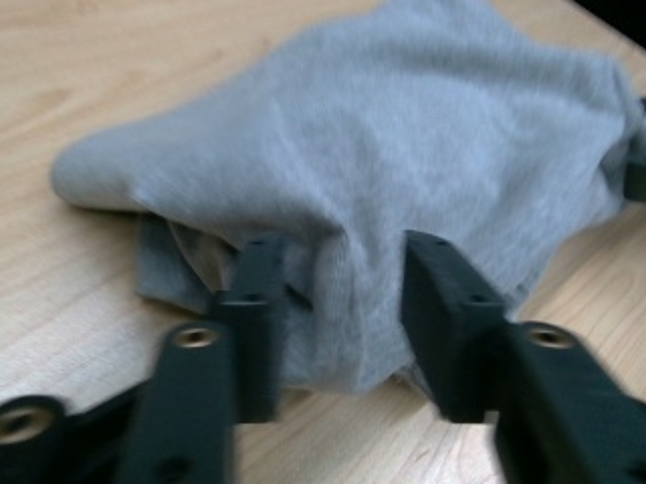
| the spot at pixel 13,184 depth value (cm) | 16 |
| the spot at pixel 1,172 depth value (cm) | 16 |
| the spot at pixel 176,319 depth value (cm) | 15 |
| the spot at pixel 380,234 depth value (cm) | 14 |
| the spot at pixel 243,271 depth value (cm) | 9 |
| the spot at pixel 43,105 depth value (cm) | 18 |
